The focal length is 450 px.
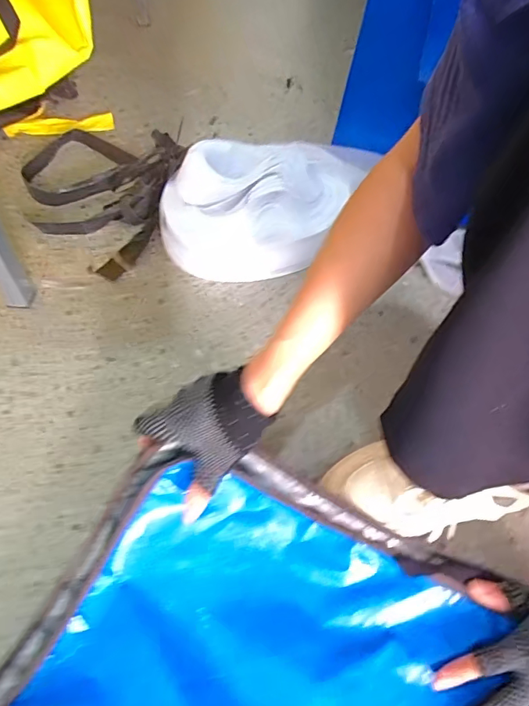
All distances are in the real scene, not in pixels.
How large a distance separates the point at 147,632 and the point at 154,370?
10.95 inches

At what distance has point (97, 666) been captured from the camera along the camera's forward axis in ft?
1.190

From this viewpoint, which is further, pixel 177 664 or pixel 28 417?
pixel 28 417

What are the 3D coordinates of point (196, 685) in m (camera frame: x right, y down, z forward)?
(-0.056, 0.273, 0.370)

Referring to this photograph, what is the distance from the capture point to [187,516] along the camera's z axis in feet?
1.237

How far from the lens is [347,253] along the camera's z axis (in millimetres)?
350

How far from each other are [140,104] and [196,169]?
33.1cm

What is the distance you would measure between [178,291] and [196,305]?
36 millimetres

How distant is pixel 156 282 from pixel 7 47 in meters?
0.400

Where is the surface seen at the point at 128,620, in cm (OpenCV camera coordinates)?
(-11.7, 22.9, 38.6)

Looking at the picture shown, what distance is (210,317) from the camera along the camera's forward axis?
605mm

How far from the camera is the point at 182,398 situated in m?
0.406

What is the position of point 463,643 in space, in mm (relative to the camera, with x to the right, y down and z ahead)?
(173, 253, 393)

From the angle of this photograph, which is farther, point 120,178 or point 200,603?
point 120,178

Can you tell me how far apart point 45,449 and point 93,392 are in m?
0.081

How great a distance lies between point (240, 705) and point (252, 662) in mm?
30

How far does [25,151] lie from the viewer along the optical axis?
30.77 inches

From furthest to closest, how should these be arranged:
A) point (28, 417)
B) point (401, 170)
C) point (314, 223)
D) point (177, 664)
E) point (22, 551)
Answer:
point (314, 223) → point (28, 417) → point (22, 551) → point (177, 664) → point (401, 170)

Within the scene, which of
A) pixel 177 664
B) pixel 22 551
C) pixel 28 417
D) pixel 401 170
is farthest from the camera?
pixel 28 417

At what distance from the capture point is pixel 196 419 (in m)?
0.374

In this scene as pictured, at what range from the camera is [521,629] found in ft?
1.248

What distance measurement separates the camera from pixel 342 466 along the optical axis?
0.462 meters

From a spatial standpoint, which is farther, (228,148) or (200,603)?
(228,148)
